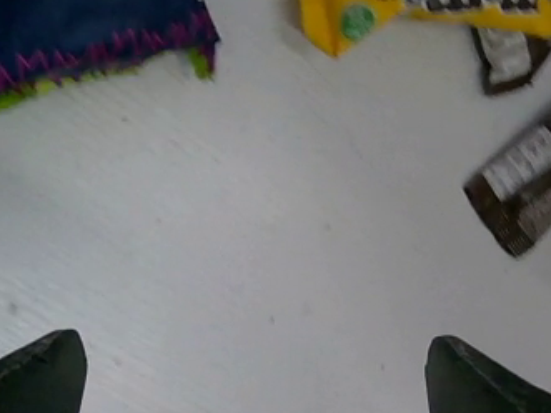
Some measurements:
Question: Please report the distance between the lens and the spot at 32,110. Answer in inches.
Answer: 10.5 inches

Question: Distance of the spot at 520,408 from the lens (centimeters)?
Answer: 9.3 centimeters

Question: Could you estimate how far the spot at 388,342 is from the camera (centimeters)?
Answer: 36.7 centimeters

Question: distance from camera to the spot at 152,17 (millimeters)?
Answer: 240 millimeters

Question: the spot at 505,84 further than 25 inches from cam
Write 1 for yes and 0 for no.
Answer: 0

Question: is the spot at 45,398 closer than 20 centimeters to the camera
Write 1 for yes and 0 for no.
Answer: 1

